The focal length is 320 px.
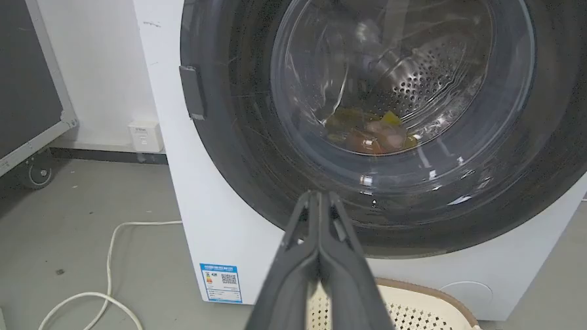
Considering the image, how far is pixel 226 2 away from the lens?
343mm

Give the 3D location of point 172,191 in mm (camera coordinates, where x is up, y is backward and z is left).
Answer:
(-85, -1024, 374)

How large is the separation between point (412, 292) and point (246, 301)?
12.56 inches

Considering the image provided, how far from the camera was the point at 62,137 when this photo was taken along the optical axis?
3.817 feet

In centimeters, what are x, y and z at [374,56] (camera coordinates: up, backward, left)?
(13.8, -40.6, -10.1)

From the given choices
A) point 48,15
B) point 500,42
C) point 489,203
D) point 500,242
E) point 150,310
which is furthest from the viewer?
point 48,15

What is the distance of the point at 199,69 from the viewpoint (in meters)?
0.376

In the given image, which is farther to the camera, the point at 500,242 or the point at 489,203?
the point at 500,242

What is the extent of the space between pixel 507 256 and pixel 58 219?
3.610 ft

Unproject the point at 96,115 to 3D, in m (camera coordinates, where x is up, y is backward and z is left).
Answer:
(0.161, -1.099, 0.641)

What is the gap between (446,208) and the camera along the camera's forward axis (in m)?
0.419

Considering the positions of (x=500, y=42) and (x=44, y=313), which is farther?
(x=44, y=313)

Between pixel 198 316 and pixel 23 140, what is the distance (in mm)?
727

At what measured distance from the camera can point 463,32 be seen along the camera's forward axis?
36.9 cm

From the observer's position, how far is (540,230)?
1.494ft

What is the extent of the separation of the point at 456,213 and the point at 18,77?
1.116m

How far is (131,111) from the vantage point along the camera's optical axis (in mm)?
1073

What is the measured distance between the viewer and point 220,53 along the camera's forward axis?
36.9 centimetres

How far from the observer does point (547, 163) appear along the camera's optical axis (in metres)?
0.358

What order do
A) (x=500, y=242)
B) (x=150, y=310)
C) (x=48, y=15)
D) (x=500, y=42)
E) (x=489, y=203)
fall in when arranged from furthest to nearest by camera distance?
(x=48, y=15) > (x=150, y=310) > (x=500, y=242) > (x=489, y=203) > (x=500, y=42)

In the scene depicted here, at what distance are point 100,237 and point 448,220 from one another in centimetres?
84.1

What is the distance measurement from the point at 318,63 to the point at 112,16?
2.570 ft

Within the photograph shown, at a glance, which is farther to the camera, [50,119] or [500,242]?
[50,119]
